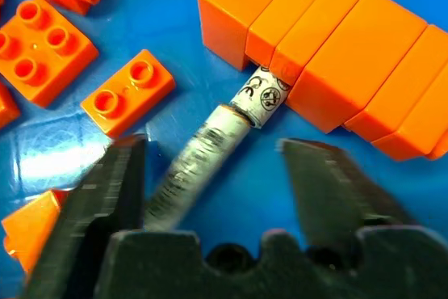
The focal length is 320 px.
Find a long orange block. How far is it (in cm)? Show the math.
Position in the image: (341, 53)
Edges: (326, 39), (382, 83)
Span in the image = sqrt((382 - 326)**2 + (83 - 39)**2) = 71 px
Real span ~ 2.0 cm
Depth = focal length * real span / span in the image = 320 * 2.0 / 71 = 9.0 cm
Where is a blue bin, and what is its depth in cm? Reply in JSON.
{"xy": [179, 20], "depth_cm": 12.9}
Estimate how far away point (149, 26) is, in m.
0.129
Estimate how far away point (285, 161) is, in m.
0.113
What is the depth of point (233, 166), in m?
0.117
